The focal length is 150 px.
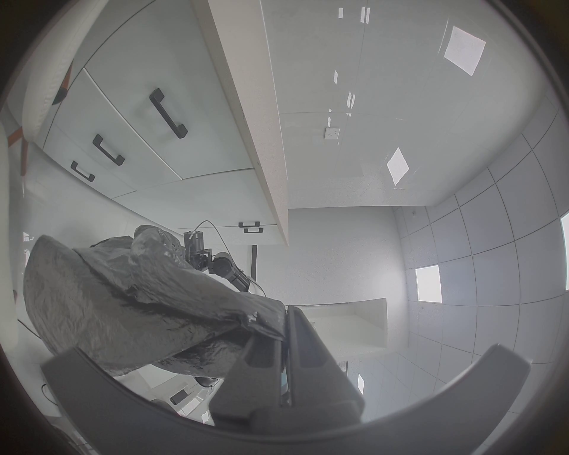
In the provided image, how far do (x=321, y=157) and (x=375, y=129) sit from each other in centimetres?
42.4

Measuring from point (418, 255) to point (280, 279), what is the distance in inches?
91.36

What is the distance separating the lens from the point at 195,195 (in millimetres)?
470

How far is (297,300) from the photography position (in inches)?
92.60

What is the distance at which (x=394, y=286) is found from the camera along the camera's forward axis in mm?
2232

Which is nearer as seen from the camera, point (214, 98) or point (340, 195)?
point (214, 98)

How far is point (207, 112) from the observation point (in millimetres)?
211

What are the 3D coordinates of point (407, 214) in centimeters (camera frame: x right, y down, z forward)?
(216.4, -24.9, 226.9)

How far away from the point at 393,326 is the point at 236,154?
3.179 meters

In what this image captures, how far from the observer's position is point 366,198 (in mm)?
1593

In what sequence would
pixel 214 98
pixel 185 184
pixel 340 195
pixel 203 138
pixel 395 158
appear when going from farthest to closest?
pixel 340 195 → pixel 395 158 → pixel 185 184 → pixel 203 138 → pixel 214 98

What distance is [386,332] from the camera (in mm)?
2020

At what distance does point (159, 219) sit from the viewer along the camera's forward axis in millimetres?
649

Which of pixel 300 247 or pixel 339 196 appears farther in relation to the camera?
pixel 300 247

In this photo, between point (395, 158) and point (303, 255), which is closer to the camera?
point (395, 158)

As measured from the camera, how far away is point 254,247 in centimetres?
262.3

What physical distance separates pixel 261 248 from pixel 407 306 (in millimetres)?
2807

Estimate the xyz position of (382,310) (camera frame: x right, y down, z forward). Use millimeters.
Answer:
(1731, 1461, 2229)

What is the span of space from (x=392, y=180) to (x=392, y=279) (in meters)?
1.894

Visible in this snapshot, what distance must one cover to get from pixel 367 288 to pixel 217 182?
106.73 inches

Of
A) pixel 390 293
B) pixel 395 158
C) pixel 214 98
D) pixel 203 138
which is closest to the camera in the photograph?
pixel 214 98

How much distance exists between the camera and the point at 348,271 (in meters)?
2.401

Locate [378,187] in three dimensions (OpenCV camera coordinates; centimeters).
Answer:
(95.4, -41.1, 138.5)
